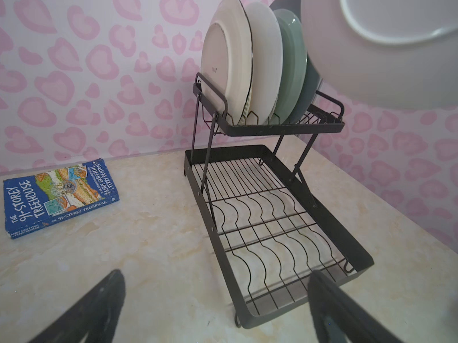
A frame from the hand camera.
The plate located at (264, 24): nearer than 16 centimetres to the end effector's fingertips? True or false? False
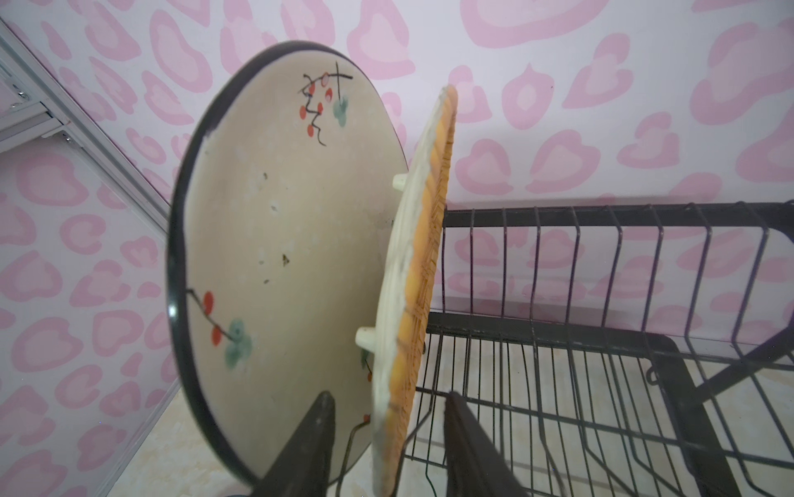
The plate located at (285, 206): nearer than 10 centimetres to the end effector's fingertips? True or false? True
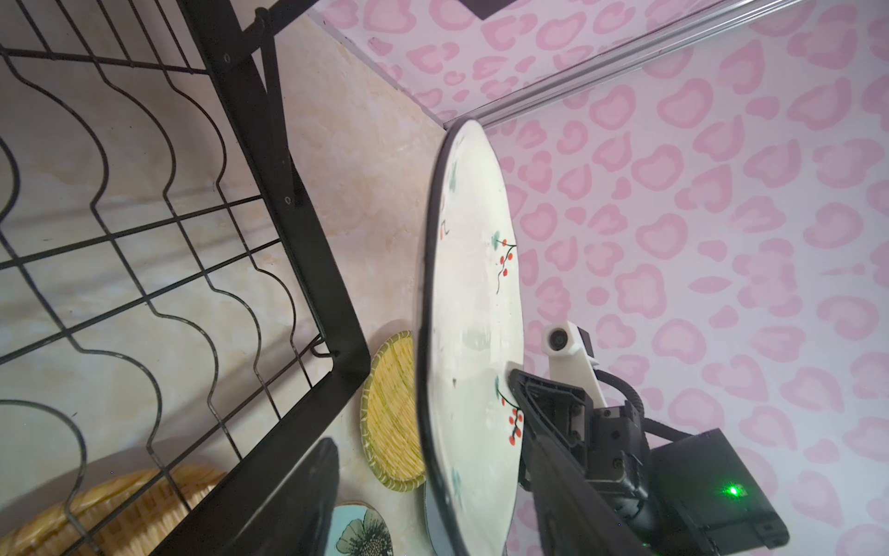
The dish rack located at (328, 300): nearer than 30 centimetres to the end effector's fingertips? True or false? True
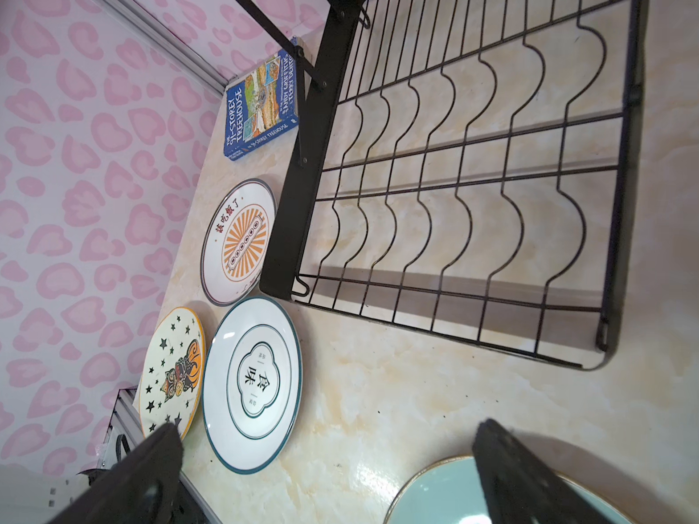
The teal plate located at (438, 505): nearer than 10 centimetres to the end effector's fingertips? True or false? False
